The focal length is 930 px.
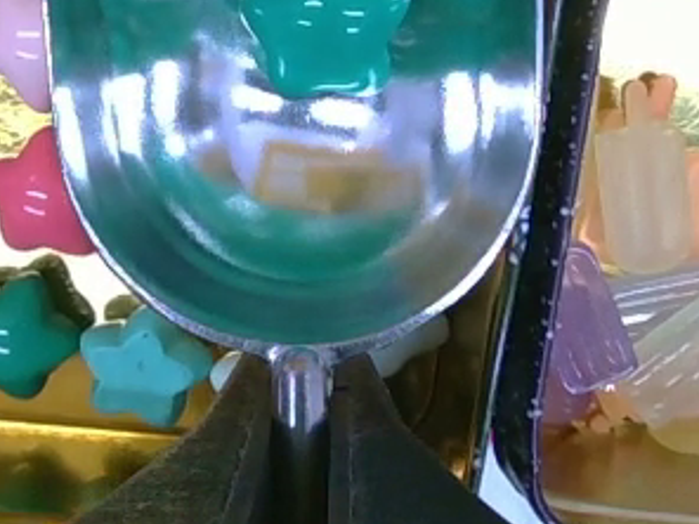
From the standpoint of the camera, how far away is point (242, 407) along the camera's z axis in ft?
0.379

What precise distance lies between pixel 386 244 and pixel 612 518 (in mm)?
74

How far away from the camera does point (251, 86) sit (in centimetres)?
11.7

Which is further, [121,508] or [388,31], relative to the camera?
[388,31]

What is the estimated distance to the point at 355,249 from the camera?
11.9 centimetres

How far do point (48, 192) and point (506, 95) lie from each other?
85 mm

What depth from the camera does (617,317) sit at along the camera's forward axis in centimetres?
17.4

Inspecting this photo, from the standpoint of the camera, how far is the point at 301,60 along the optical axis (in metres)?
0.115

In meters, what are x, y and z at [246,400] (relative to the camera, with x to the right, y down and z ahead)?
(-0.013, 0.017, 0.118)

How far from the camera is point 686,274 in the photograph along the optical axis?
0.175 metres

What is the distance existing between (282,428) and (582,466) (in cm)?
8.2

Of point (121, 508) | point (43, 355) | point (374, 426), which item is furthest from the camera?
point (43, 355)

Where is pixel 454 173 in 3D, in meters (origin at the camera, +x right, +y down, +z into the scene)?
(0.013, -0.011, 0.119)

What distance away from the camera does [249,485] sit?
0.090m

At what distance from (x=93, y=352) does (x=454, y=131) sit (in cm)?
8.2

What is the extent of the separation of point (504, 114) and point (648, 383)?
84 mm

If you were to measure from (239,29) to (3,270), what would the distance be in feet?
0.272

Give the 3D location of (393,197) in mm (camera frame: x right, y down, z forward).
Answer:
(6, -8, 119)

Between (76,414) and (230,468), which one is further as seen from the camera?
(76,414)

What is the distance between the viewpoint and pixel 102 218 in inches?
4.55

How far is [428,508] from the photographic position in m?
0.085

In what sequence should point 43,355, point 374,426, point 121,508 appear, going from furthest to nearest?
point 43,355
point 374,426
point 121,508

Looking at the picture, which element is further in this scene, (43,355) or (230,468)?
(43,355)
